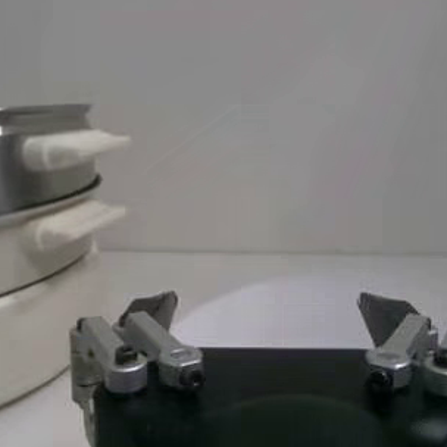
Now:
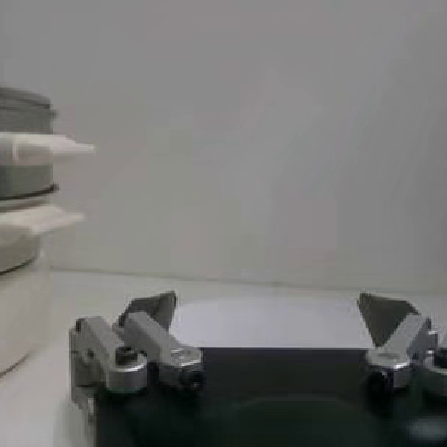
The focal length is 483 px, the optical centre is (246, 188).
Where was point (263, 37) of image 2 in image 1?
[302, 1]
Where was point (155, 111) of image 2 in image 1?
[196, 91]
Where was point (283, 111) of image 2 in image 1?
[328, 78]
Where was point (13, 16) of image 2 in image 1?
[49, 9]
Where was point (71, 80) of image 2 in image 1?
[110, 67]
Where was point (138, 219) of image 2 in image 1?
[189, 202]
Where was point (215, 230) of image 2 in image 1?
[267, 207]
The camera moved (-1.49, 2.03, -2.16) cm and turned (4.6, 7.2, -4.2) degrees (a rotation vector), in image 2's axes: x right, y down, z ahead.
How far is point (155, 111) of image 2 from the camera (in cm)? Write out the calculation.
Same point in image 1: (196, 91)
Lens distortion: small
Without the rotation = (196, 91) rotated by (-4.6, -7.2, 4.2) degrees = (141, 124)
Parallax in x = 141 − 155 = -14 px
Pixels from centre = 141 − 246 = -105 px
Depth = (focal length × move right − pixels from centre × move ahead) ÷ parallax = (483 × (-1.49) − (-105) × (-2.16)) ÷ (-14) = (-719.67 − 226.8) ÷ (-14) = -946.47 ÷ (-14) = 67.6 cm
